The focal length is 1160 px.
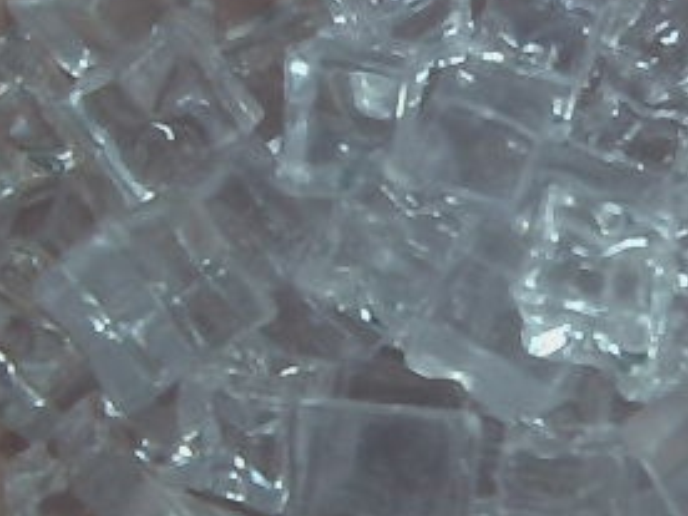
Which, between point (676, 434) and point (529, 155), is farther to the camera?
point (529, 155)

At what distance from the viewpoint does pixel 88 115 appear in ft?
0.645

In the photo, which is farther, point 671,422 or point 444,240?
point 444,240

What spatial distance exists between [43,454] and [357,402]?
47 mm

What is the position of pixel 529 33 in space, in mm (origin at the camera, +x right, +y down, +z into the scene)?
(34, -42, 211)

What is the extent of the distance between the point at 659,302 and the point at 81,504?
0.092m

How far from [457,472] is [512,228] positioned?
44mm

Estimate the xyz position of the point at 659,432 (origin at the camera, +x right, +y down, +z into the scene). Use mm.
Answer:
(46, 26, 166)

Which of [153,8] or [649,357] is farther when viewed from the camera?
[153,8]

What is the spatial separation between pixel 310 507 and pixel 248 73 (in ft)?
0.272

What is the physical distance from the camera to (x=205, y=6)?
0.216 metres

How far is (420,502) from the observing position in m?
0.171

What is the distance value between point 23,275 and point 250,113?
0.159 feet

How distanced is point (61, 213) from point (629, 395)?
0.318ft

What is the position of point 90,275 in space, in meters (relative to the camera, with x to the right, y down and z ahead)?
(-0.039, 0.003, 0.186)

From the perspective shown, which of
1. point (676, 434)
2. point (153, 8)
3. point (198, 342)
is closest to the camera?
point (676, 434)

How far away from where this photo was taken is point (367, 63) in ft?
0.681

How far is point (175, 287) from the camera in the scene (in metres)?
0.191

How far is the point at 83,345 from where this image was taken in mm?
185

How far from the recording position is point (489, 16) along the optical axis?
213 millimetres

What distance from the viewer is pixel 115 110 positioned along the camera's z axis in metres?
0.199

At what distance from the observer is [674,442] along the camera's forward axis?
6.51 inches

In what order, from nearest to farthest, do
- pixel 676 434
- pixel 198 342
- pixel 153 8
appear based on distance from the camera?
pixel 676 434 → pixel 198 342 → pixel 153 8
